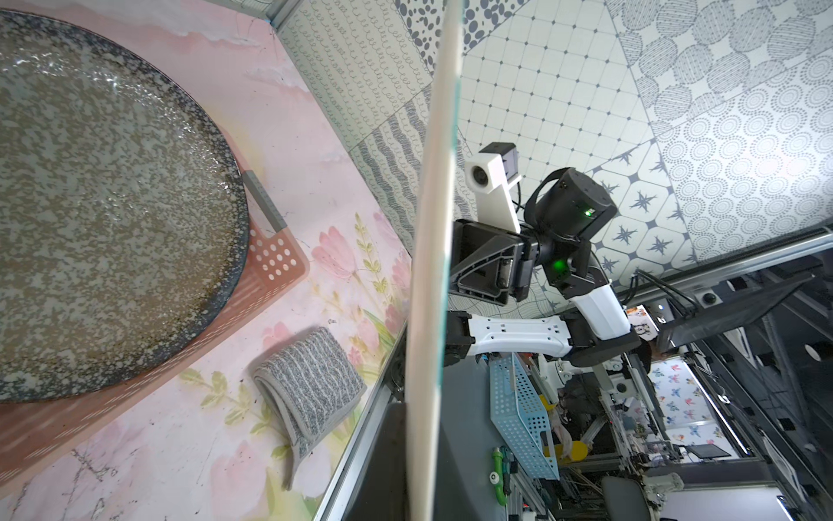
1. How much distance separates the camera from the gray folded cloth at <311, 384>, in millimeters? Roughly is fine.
About 381 mm.
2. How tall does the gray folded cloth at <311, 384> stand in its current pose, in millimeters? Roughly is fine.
About 40 mm.
